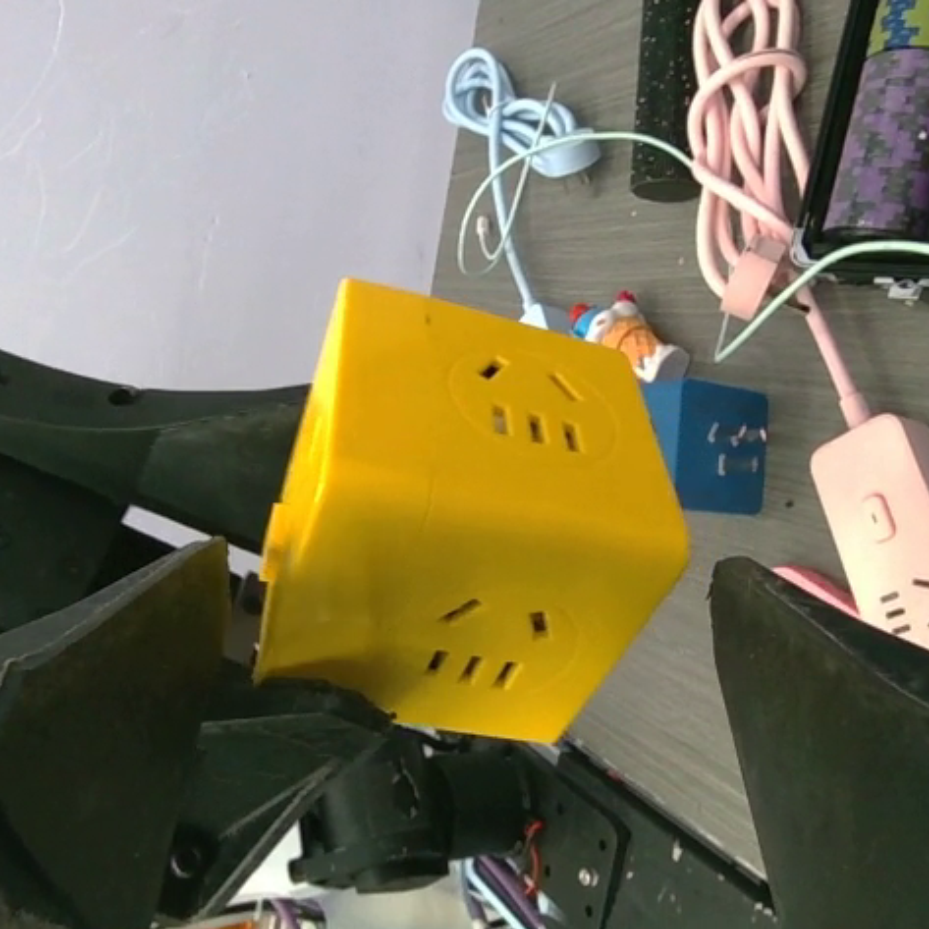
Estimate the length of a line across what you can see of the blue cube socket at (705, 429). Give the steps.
Physical size ≈ 5.9 cm
Opposite edges: (705, 382), (705, 509)
Size in pixels = 509 - 382 = 127 px
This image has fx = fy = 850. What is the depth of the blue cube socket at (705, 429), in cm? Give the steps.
Distance = focal length × physical size / size in pixels = 850 × 5.9 / 127 = 39.5 cm
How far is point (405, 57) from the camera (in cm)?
74.3
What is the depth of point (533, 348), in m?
0.155
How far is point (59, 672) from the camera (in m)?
0.092
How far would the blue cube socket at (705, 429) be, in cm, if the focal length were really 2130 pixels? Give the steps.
Distance = focal length × physical size / size in pixels = 2130 × 5.9 / 127 = 99.0 cm
